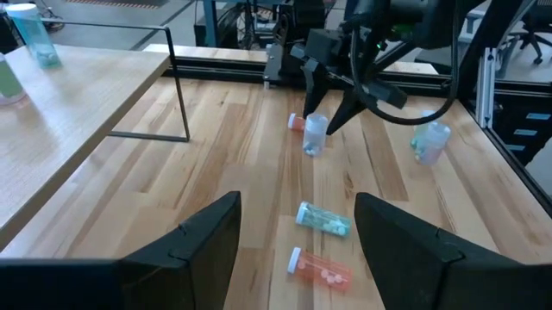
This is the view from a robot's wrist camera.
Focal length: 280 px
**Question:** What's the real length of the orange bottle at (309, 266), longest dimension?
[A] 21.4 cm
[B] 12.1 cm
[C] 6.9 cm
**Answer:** [C] 6.9 cm

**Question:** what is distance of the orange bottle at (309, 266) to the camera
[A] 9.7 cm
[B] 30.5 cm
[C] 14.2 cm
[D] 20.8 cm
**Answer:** [B] 30.5 cm

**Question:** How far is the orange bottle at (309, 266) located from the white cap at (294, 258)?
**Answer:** 2.4 cm.

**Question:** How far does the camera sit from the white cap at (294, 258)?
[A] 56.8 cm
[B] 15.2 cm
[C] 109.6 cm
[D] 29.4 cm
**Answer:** [D] 29.4 cm

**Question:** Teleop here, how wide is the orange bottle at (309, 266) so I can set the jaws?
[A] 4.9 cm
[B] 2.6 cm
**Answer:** [B] 2.6 cm

